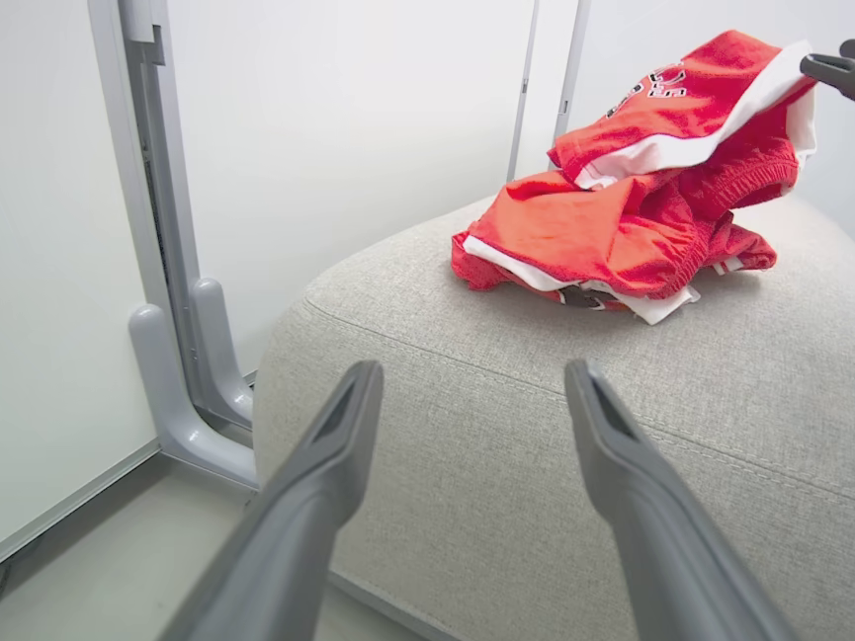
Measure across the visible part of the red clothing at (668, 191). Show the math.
Physical span ≈ 24.7 cm
Opposite edges: (488, 290), (813, 113)
Span in pixels = √((813 - 488)² + (290 - 113)²) = 370 px
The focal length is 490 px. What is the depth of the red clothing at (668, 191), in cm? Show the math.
Distance from the camera = focal length × physical span / span in pixels = 490 × 24.7 / 370 = 32.7 cm
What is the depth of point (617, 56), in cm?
121.0
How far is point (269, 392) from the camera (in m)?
0.37
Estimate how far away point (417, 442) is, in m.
0.30
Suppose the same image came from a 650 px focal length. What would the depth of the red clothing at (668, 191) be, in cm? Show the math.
Distance from the camera = focal length × physical span / span in pixels = 650 × 24.7 / 370 = 43.4 cm
